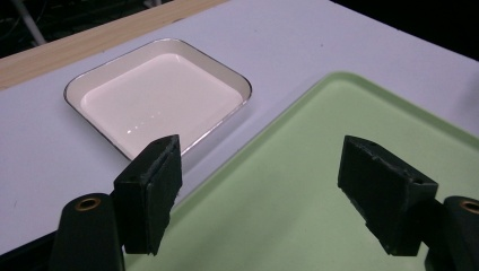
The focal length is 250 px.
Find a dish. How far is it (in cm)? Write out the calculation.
Location: (157, 94)
Opposite edges: (105, 136), (205, 54)
Size in the image = √((205 - 105)² + (136 - 54)²) = 129 px
Actual size ≈ 14.9 cm
Distance from the camera = focal length × actual size / size in the image = 250 × 14.9 / 129 = 28.9 cm
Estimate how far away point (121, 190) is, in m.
0.066
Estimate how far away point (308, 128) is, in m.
0.258
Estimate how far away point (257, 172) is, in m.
0.221
